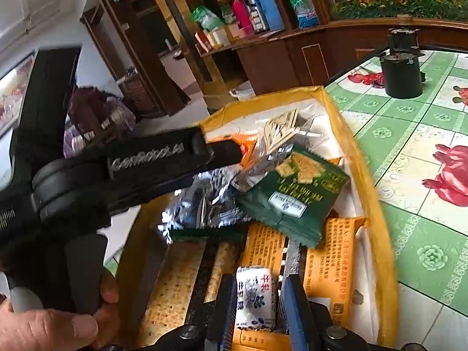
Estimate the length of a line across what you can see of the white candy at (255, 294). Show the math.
Actual size ≈ 3.4 cm
Opposite edges: (255, 330), (256, 266)
Size in pixels = √((256 - 255)² + (330 - 266)²) = 64 px
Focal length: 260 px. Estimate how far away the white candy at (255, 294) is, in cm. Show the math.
Distance from the camera = focal length · actual size / size in pixels = 260 · 3.4 / 64 = 13.8 cm
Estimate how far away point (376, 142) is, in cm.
24.9
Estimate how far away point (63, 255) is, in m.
0.102
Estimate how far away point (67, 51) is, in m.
0.090
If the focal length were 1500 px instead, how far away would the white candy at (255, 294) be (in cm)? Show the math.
Distance from the camera = focal length · actual size / size in pixels = 1500 · 3.4 / 64 = 79.7 cm
